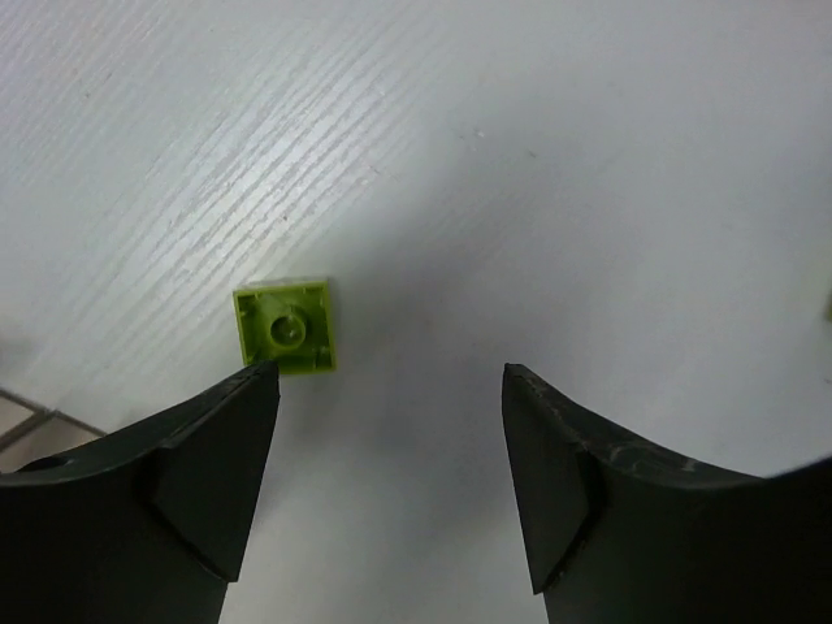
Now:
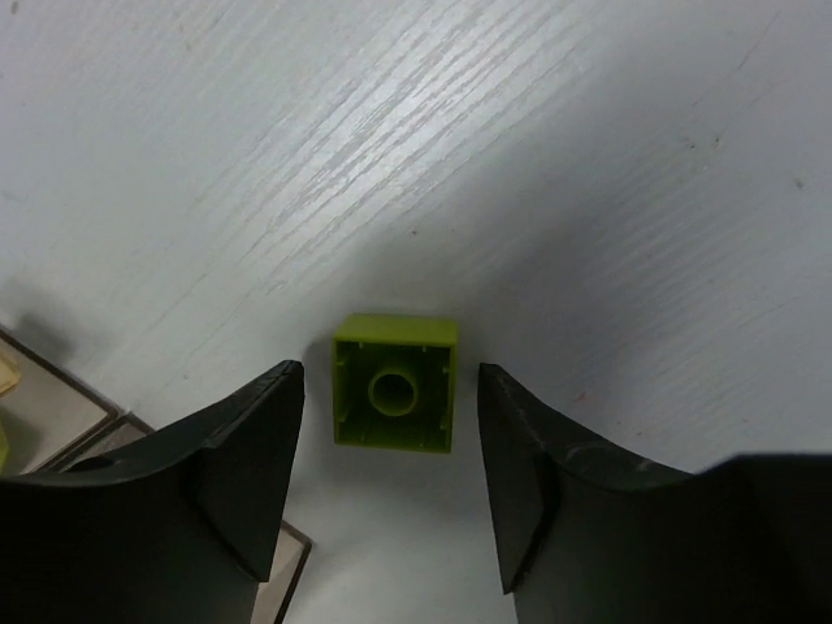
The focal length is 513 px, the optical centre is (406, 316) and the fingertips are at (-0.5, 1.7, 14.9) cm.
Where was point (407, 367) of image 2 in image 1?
[294, 309]
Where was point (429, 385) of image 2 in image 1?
[313, 319]
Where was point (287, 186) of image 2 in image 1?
[181, 194]
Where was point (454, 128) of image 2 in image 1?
[302, 139]
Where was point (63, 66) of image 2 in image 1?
out of view
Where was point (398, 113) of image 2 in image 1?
[261, 132]
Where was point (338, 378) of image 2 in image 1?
[243, 328]
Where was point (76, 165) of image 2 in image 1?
out of view
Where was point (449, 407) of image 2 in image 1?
[329, 332]
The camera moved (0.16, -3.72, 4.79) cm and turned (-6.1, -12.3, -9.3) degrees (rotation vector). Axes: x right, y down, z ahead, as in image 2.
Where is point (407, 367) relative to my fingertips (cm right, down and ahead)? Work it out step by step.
In image 1: (294, 309)
Lens distortion: small
Without the rotation = (294, 309) rotated by (6.1, 12.3, 9.3) degrees = (412, 246)
Shift in y = 246 - 367 = -121 px
Pixels from centre = 246 - 316 = -70 px
Depth = (focal length * move down - pixels from centre * move ahead) / shift = (513 * (-3.72) - (-70) * 4.79) / (-121) = (-1908.36 - (-335.3)) / (-121) = -1573.06 / (-121) = 13.0 cm
Right of the camera = (x - centre x) * depth / focal length = (407 - 406) * 13.0 / 513 = 0.0 cm
Down from the camera = (y - centre y) * depth / focal length = (367 - 316) * 13.0 / 513 = 1.3 cm
From the fingertips = (right, down, depth) - fingertips = (0.0, 1.3, 13.0) - (-0.5, 1.7, 14.9) = (0.5, -0.4, -1.9) cm
If I closed now, would that point be between the fingertips? maybe
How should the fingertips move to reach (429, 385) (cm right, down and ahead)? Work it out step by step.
In image 1: (313, 319)
Lens distortion: small
Without the rotation = (313, 319) rotated by (6.1, 12.3, 9.3) degrees = (429, 259)
Shift in y = 259 - 385 = -126 px
Pixels from centre = 259 - 316 = -57 px
Depth = (focal length * move down - pixels from centre * move ahead) / shift = (513 * (-3.72) - (-57) * 4.79) / (-126) = (-1908.36 - (-273.03)) / (-126) = -1635.33 / (-126) = 13.0 cm
Right of the camera = (x - centre x) * depth / focal length = (429 - 406) * 13.0 / 513 = 0.6 cm
Down from the camera = (y - centre y) * depth / focal length = (385 - 316) * 13.0 / 513 = 1.7 cm
From the fingertips = (right, down, depth) - fingertips = (0.6, 1.7, 13.0) - (-0.5, 1.7, 14.9) = (1.1, 0.0, -1.9) cm
If I closed now, would that point be between the fingertips? maybe
